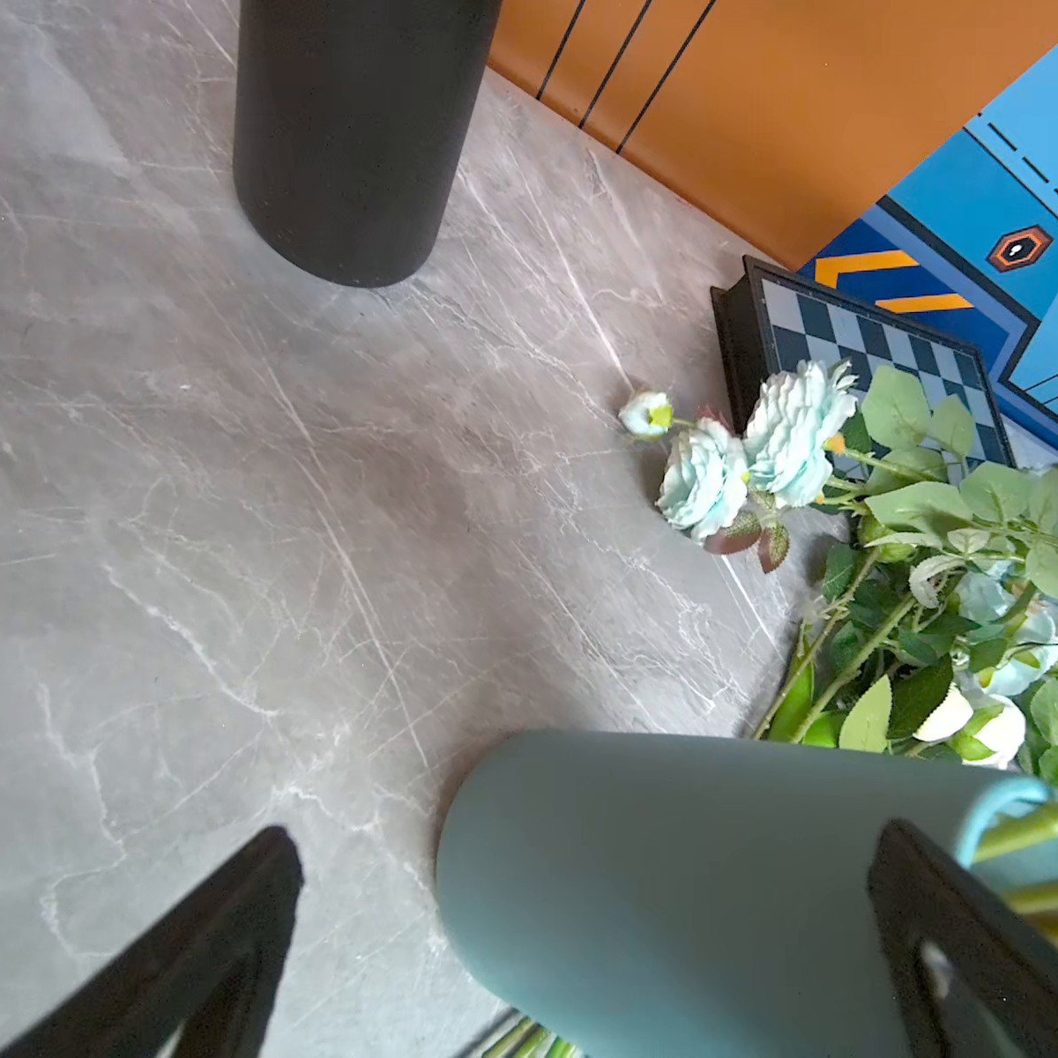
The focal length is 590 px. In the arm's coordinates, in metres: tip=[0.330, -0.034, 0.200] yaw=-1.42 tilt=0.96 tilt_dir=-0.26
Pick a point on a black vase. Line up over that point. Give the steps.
Black vase: pixel (347, 137)
Where the gripper would land: (369, 806)
Error right in the image ≈ -0.055 m
Error up in the image ≈ 0.235 m
Image right, in the arm's axes = (cos(yaw), sin(yaw)) = (cos(-1.42), sin(-1.42)) = (0.150, -0.989)
Image up, in the arm's axes = (-sin(yaw), cos(yaw)) = (0.989, 0.150)
Move = error right × image right + error up × image up = -0.055 × (0.150, -0.989) + 0.235 × (0.989, 0.150) = (0.224, 0.090) m
Target = tip + move = (0.330, -0.034) + (0.224, 0.090) = (0.554, 0.056) m
Distance to move = √(0.224² + 0.090²) = 0.241 m
Lined up before moving (within 0.02 m)? 0.241 ≥ 0.02, so no
